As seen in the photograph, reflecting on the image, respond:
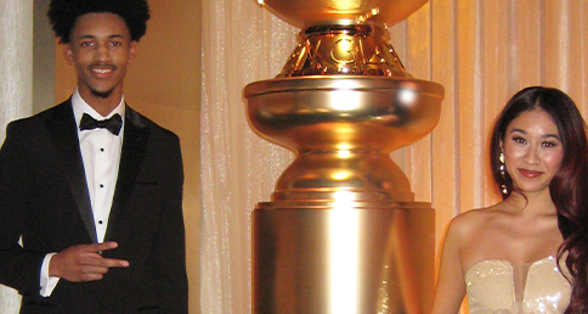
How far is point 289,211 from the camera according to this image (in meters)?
2.20

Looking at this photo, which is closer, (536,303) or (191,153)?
(536,303)

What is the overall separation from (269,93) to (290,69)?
11cm

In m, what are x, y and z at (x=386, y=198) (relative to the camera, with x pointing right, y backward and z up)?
(0.25, -2.21, -0.11)

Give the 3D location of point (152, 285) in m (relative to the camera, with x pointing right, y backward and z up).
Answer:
(-0.38, -2.26, -0.34)

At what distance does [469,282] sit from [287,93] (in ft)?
2.34

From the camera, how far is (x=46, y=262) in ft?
6.88

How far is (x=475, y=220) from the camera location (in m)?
2.33

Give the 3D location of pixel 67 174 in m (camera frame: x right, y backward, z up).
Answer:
(-0.60, -2.20, -0.05)

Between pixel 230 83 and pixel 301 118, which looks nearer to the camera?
pixel 301 118

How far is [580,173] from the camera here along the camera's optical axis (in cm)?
220

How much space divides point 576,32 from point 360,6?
0.91 m

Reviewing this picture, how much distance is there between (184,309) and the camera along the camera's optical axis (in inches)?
89.6

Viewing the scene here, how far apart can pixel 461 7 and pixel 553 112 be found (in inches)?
30.1

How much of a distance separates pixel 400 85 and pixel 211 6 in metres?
1.17

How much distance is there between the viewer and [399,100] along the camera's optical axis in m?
2.15

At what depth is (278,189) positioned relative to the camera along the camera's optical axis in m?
2.34

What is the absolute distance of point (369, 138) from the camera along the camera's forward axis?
221 cm

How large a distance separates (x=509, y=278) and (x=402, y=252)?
1.00 feet

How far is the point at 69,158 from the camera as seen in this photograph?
221 centimetres

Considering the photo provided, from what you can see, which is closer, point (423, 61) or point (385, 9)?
point (385, 9)
